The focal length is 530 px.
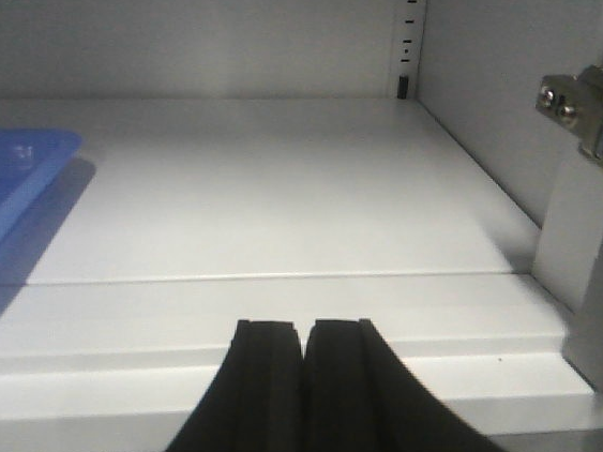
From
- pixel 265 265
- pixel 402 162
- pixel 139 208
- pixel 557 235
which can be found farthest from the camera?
pixel 402 162

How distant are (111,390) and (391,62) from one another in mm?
451

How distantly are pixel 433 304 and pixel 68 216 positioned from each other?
0.220 metres

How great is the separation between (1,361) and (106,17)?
1.344 feet

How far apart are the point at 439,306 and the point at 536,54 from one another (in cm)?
17.0

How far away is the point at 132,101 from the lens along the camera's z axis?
0.552 meters

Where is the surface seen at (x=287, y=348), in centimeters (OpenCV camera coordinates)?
(-0.3, 2.4, 10.2)

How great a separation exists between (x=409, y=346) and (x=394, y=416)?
0.158 metres

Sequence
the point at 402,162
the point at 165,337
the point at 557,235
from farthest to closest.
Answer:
the point at 402,162, the point at 557,235, the point at 165,337

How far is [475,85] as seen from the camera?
0.412m

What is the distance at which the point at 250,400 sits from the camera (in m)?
0.089

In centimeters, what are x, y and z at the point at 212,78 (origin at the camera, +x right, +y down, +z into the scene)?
(-9.4, -15.6, 56.0)

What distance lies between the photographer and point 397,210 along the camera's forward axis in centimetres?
34.2

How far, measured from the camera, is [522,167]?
0.343 metres

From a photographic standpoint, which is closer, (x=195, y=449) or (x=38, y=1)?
(x=195, y=449)

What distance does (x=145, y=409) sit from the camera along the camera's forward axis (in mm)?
205

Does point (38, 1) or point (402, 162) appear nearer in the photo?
point (402, 162)

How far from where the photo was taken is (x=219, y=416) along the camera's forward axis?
83 millimetres

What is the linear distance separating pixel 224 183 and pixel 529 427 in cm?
24.0

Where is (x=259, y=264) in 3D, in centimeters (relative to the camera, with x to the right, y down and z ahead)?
(-2.3, 2.1, 28.8)

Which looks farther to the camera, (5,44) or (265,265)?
(5,44)

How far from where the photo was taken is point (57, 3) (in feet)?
1.702

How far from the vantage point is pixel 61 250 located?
294 mm
